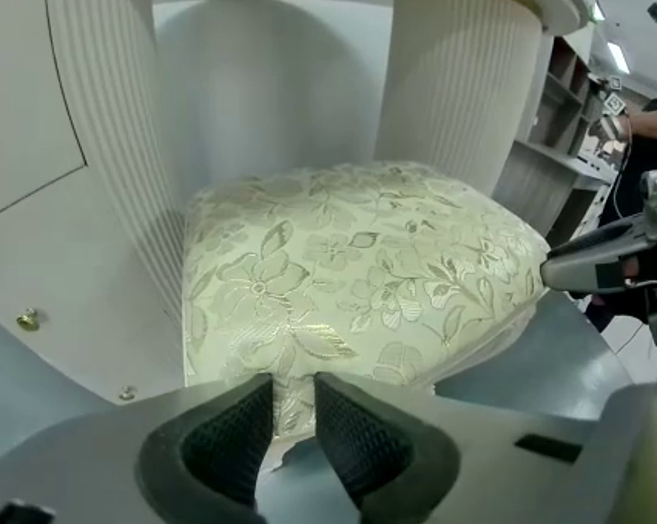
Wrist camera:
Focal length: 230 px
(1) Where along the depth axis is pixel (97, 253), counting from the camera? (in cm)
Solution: 16.8
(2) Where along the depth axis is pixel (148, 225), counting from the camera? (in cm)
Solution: 21.9
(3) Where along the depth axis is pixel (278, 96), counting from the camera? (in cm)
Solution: 54.2
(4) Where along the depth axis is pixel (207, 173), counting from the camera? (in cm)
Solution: 59.9
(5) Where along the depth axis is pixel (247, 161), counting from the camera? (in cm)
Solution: 62.7
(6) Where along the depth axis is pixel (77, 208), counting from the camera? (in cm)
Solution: 13.6
